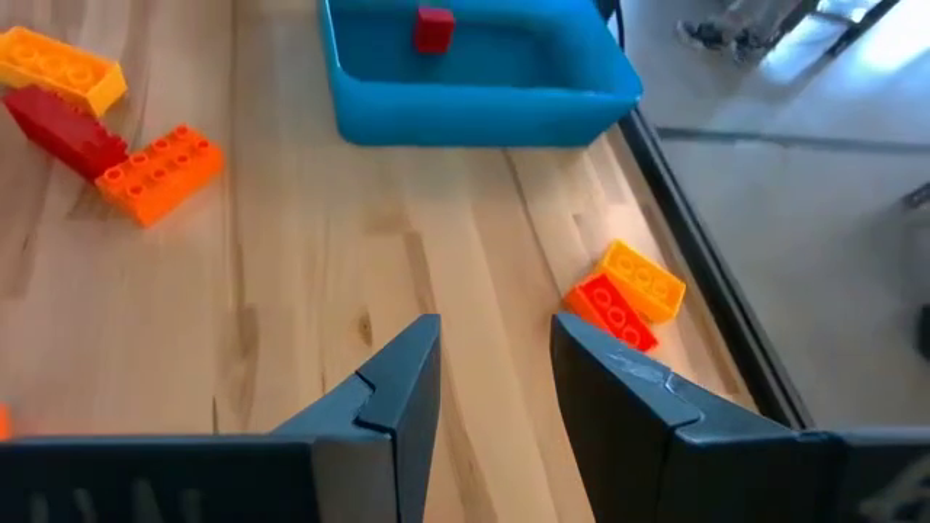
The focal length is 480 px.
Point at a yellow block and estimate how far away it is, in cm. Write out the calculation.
Location: (650, 288)
Endpoints: (603, 259), (678, 309)
Size in pixels = sqrt((678 - 603)**2 + (309 - 259)**2) = 90 px
Actual size ~ 6.5 cm
Distance = focal length * actual size / size in pixels = 480 * 6.5 / 90 = 34.7 cm
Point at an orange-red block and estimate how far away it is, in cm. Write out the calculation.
Location: (147, 186)
Endpoints: (118, 205), (207, 140)
Size in pixels = sqrt((207 - 118)**2 + (205 - 140)**2) = 110 px
Actual size ~ 6.4 cm
Distance = focal length * actual size / size in pixels = 480 * 6.4 / 110 = 27.9 cm
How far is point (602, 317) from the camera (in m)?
0.327
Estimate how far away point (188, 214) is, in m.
0.293
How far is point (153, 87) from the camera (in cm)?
33.1
